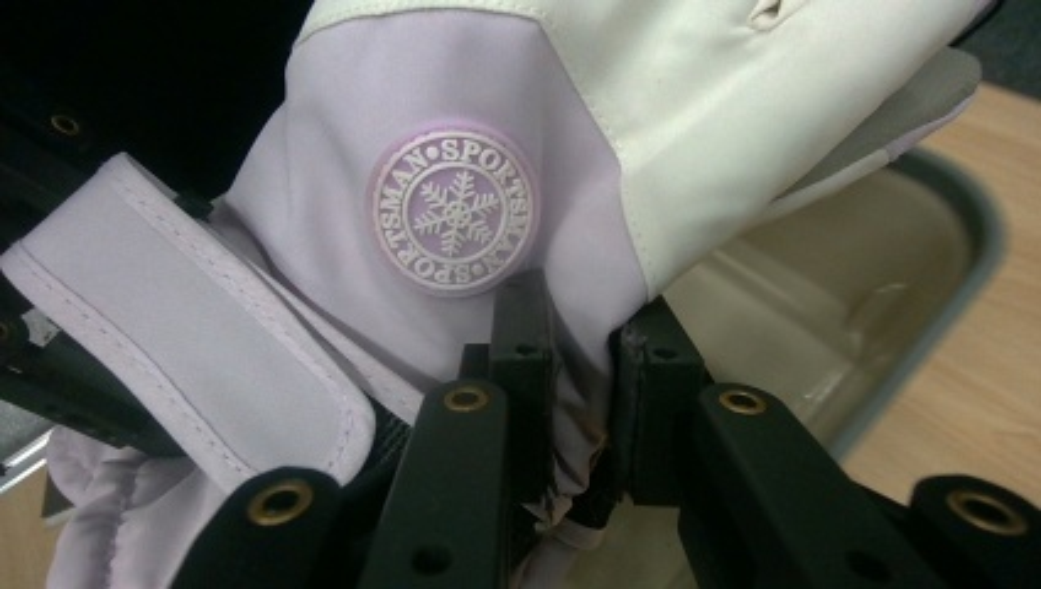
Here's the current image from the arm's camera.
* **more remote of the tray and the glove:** the tray
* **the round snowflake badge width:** 1.0 inches
